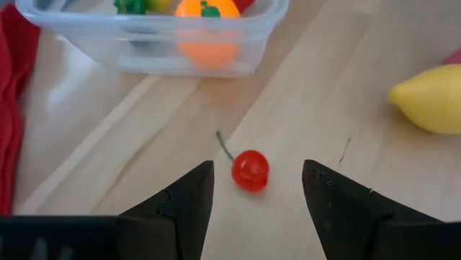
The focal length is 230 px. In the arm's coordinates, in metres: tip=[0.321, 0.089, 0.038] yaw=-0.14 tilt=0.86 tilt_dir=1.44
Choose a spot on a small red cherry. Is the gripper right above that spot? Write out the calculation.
Small red cherry: pixel (250, 171)
Spot straight below the gripper: (251, 191)
Error right in the picture ≈ 0.000 m
Error up in the picture ≈ 0.010 m
Picture right, in the arm's axes = (cos(yaw), sin(yaw)) = (cos(-0.14), sin(-0.14)) = (0.990, -0.140)
Picture up, in the arm's axes = (-sin(yaw), cos(yaw)) = (0.140, 0.990)
Move = error right · picture right + error up · picture up = 0.000 · (0.990, -0.140) + 0.010 · (0.140, 0.990) = (0.001, 0.010) m
Target = tip + move = (0.321, 0.089) + (0.001, 0.010) = (0.322, 0.099) m
Distance to move = √(0.001² + 0.010²) = 0.010 m
Lined up (within 0.02 m)? 0.010 < 0.02, so yes
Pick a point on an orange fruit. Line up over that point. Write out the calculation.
Orange fruit: pixel (207, 32)
Spot straight below the gripper: (251, 191)
Error right in the picture ≈ -0.022 m
Error up in the picture ≈ 0.072 m
Picture right, in the arm's axes = (cos(yaw), sin(yaw)) = (cos(-0.14), sin(-0.14)) = (0.990, -0.140)
Picture up, in the arm's axes = (-sin(yaw), cos(yaw)) = (0.140, 0.990)
Move = error right · picture right + error up · picture up = -0.022 · (0.990, -0.140) + 0.072 · (0.140, 0.990) = (-0.012, 0.074) m
Target = tip + move = (0.321, 0.089) + (-0.012, 0.074) = (0.309, 0.163) m
Distance to move = √((-0.012)² + 0.074²) = 0.075 m
Lined up to begin with (within 0.02 m)? 0.075 ≥ 0.02, so no
